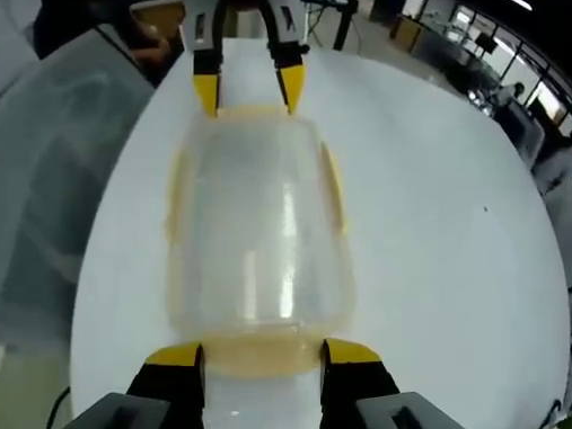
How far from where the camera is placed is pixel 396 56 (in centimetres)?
284.6

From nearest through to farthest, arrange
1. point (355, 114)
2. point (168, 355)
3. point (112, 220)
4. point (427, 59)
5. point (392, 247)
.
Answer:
point (168, 355) → point (112, 220) → point (392, 247) → point (355, 114) → point (427, 59)

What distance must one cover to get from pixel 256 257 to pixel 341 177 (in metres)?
0.154

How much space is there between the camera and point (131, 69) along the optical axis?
0.931 ft

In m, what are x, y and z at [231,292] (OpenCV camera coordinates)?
(-0.041, 0.059, 0.172)

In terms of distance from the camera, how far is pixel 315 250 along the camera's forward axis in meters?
0.200

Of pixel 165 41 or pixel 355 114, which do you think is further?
pixel 165 41

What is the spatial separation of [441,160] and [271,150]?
0.325 meters

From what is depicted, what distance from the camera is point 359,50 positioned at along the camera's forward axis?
2426 millimetres

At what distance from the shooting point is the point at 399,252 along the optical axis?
0.246 m

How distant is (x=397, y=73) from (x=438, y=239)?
549 millimetres

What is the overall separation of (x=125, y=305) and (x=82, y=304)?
0.173ft

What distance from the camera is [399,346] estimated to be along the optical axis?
19.2 centimetres

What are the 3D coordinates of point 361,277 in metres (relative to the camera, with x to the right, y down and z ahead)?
(0.076, 0.061, 0.223)

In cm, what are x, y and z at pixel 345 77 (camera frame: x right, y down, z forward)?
(13.7, -30.1, 44.9)

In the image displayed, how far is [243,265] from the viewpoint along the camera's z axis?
0.183m

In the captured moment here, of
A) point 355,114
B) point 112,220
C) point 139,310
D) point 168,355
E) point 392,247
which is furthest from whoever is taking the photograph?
point 355,114

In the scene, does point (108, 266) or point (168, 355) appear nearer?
point (168, 355)

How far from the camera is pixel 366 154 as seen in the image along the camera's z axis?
12.46 inches

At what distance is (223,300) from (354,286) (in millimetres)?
123

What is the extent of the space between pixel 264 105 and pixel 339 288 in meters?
0.279

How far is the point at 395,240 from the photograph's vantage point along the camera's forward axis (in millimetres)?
253

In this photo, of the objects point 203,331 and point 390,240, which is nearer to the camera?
point 203,331
